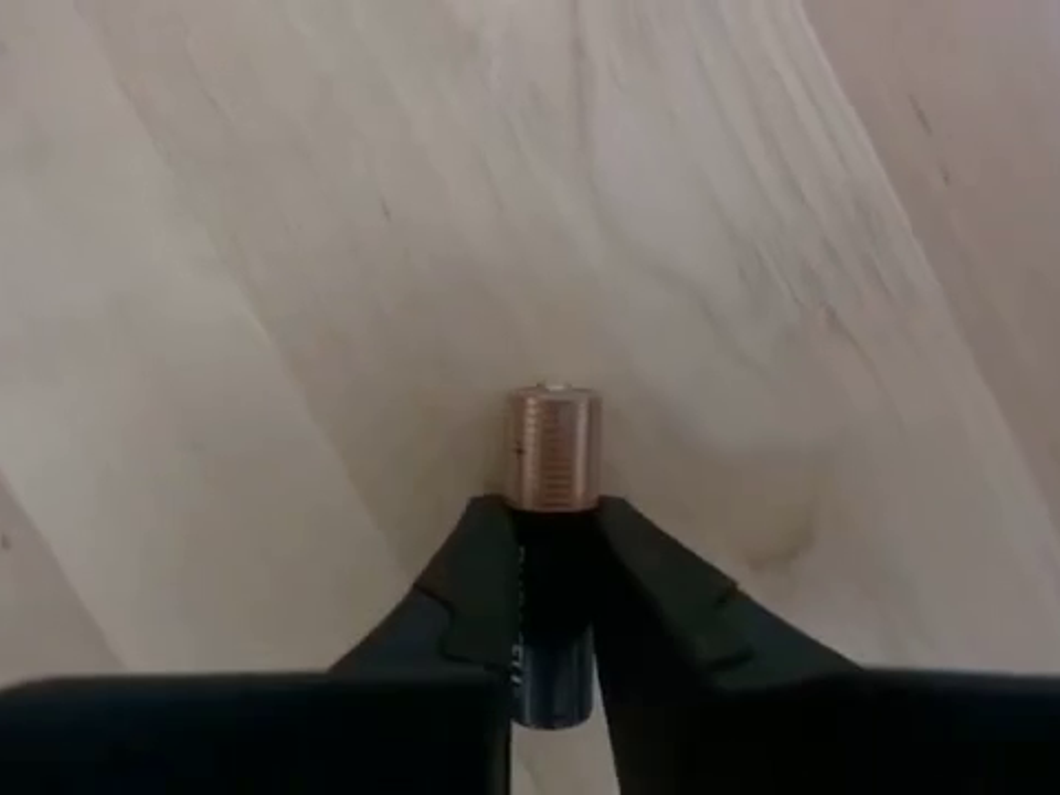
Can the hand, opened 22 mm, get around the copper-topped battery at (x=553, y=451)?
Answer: Yes.
